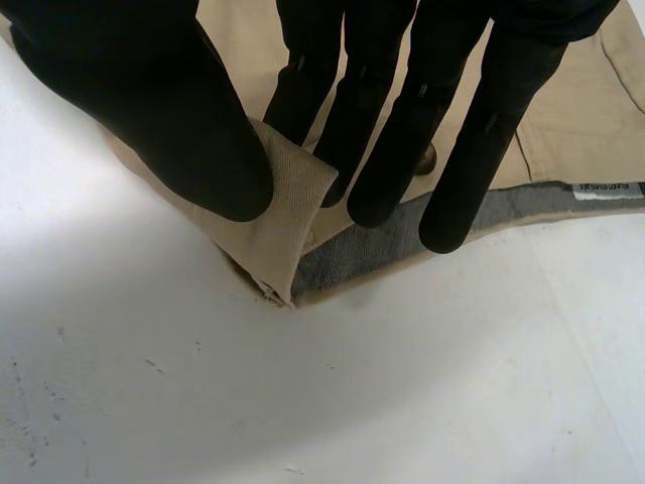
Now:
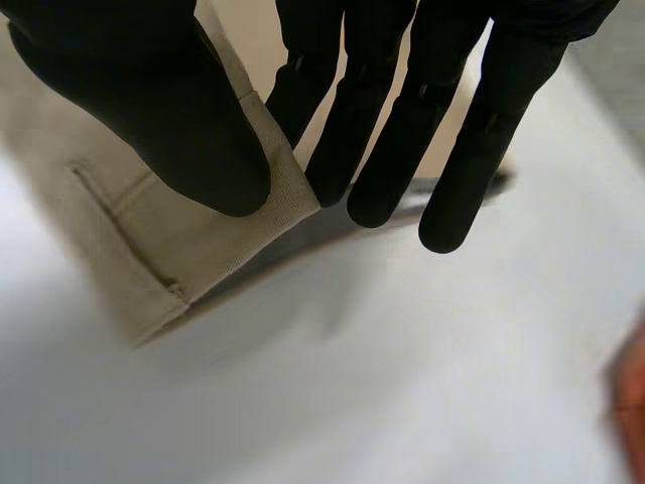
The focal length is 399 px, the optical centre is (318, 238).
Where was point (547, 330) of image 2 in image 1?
out of view
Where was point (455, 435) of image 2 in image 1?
[615, 452]
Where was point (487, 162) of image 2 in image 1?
on the gripper
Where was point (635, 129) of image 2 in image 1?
out of view
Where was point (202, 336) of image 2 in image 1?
[380, 319]
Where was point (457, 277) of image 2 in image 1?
[624, 288]
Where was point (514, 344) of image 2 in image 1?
out of view
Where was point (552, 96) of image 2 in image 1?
out of view
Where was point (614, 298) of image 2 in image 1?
out of view
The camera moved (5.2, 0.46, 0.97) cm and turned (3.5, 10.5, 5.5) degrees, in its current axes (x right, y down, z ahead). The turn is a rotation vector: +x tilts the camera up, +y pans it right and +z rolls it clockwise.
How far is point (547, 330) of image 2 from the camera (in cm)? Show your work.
Same point in image 1: out of view, so can't triangulate
Depth ≈ 28.1 cm
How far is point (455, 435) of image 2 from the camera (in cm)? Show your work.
Same point in image 1: (615, 452)
Lens distortion: small
With the camera's turn undone = (615, 452) rotated by (-3.5, -10.5, -5.5) degrees = (539, 434)
Disparity in x = 539 - 455 = 84 px
Pixels from centre = 539 - 318 = 221 px
Depth = (focal length × move right - pixels from centre × move ahead) / disparity = (399 × 5.2 - 221 × 0.97) / 84 = (2074.8 - 214.37) / 84 = 1860.43 / 84 = 22.1 cm
